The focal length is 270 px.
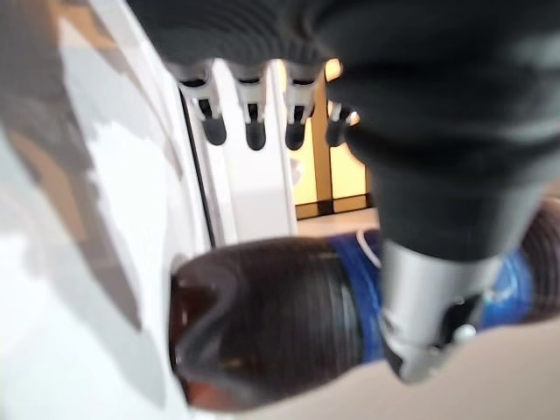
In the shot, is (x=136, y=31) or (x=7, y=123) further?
(x=136, y=31)

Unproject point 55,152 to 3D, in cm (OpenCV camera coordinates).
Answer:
(-5.5, -1.7, 6.5)

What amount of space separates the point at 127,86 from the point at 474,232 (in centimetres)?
15.8

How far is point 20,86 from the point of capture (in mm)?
56

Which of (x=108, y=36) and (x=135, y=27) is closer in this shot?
(x=108, y=36)

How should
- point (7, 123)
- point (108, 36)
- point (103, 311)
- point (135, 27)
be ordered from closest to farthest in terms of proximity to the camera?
point (7, 123) → point (103, 311) → point (108, 36) → point (135, 27)

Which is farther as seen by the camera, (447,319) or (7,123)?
(447,319)

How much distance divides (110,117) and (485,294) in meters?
0.139

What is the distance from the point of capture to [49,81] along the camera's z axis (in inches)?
2.62

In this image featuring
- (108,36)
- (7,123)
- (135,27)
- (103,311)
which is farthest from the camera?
(135,27)

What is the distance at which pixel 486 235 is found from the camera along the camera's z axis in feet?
0.204

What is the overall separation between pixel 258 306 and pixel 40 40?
0.116 m

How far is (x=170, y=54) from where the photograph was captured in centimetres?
8.1

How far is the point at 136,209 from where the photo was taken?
0.117 metres

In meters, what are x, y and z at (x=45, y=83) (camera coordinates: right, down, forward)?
(-0.057, -0.034, 0.065)

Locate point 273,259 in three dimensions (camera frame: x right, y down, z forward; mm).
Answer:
(-7, 18, 143)

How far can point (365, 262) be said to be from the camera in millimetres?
139

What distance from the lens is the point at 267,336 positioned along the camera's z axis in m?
0.127

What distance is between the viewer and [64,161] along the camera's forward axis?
68 millimetres

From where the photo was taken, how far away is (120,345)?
0.083m

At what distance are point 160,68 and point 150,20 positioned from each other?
20.1 centimetres

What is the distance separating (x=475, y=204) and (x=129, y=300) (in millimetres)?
105
